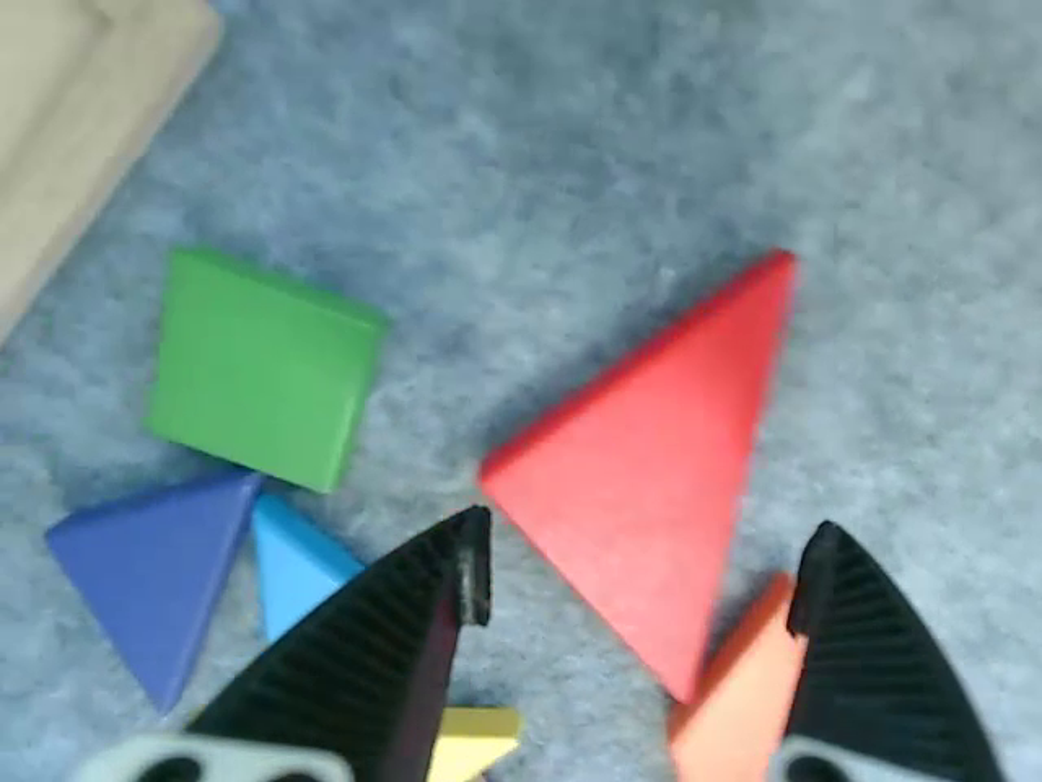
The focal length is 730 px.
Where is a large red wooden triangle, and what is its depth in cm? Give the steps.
Location: (652, 440)
Edge pixels: (532, 426), (745, 479)
Span in pixels = sqrt((745 - 532)**2 + (479 - 426)**2) = 219 px
True span ~ 4.0 cm
Distance = focal length * true span / span in pixels = 730 * 4.0 / 219 = 13.3 cm
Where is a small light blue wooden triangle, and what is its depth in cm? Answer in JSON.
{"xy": [295, 562], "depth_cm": 14.3}
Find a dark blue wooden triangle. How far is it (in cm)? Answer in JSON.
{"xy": [153, 562], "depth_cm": 14.3}
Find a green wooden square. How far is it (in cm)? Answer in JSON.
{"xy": [261, 369], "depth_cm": 12.8}
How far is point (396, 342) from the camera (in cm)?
13.6
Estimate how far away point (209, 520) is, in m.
0.14
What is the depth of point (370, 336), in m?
0.12
